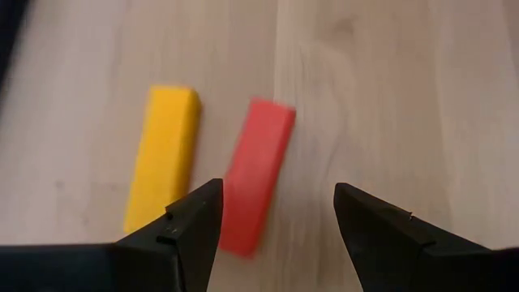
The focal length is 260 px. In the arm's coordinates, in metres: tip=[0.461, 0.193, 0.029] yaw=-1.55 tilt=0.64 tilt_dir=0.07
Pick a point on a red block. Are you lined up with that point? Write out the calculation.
Red block: at (255, 175)
Spot straight below the gripper: (283, 200)
Offset right in the image ≈ -0.014 m
Offset up in the image ≈ 0.011 m
Image right, in the arm's axes = (cos(yaw), sin(yaw)) = (cos(-1.55), sin(-1.55)) = (0.021, -1.000)
Image up, in the arm's axes = (-sin(yaw), cos(yaw)) = (1.000, 0.021)
Move = offset right × image right + offset up × image up = -0.014 × (0.021, -1.000) + 0.011 × (1.000, 0.021) = (0.011, 0.014) m
Goal = tip + move = (0.461, 0.193) + (0.011, 0.014) = (0.472, 0.207) m
Length of the move = √(0.011² + 0.014²) = 0.018 m
Lined up (within 0.02 m)? 0.018 < 0.02, so yes
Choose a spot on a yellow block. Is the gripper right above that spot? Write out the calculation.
Yellow block: at (162, 165)
Spot straight below the gripper: (283, 200)
Offset right in the image ≈ -0.059 m
Offset up in the image ≈ 0.015 m
Image right, in the arm's axes = (cos(yaw), sin(yaw)) = (cos(-1.55), sin(-1.55)) = (0.021, -1.000)
Image up, in the arm's axes = (-sin(yaw), cos(yaw)) = (1.000, 0.021)
Move = offset right × image right + offset up × image up = -0.059 × (0.021, -1.000) + 0.015 × (1.000, 0.021) = (0.014, 0.059) m
Goal = tip + move = (0.461, 0.193) + (0.014, 0.059) = (0.475, 0.252) m
Length of the move = √(0.014² + 0.059²) = 0.061 m
Lined up (within 0.02 m)? 0.061 ≥ 0.02, so no
